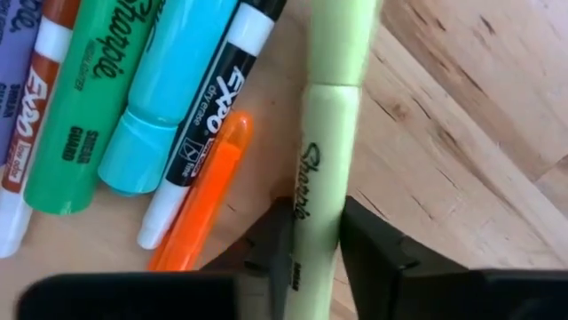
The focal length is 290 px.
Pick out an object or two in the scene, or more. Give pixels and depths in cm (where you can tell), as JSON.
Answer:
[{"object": "orange marker", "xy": [200, 200]}, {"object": "pale yellow-green marker", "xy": [324, 133], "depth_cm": 7.5}]

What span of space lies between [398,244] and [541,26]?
0.208 ft

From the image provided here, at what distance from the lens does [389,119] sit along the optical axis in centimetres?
7.7

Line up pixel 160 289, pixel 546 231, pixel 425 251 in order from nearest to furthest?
pixel 160 289
pixel 425 251
pixel 546 231

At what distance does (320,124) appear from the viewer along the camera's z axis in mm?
74

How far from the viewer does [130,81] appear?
0.242ft

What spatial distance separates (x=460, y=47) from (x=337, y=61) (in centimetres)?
3.1

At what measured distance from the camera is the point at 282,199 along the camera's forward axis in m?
0.091

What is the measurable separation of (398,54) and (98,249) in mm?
103

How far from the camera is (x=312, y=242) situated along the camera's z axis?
85 mm

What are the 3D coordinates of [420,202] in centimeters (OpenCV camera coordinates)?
(3.9, 1.2, 8.5)

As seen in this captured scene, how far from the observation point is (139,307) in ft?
0.120

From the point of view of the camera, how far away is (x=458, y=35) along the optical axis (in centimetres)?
6.9

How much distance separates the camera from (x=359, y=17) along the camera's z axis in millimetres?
67

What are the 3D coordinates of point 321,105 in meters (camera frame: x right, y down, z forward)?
(0.008, -0.014, 0.072)

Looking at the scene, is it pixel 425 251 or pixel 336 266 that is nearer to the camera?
pixel 425 251

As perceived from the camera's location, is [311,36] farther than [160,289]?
Yes
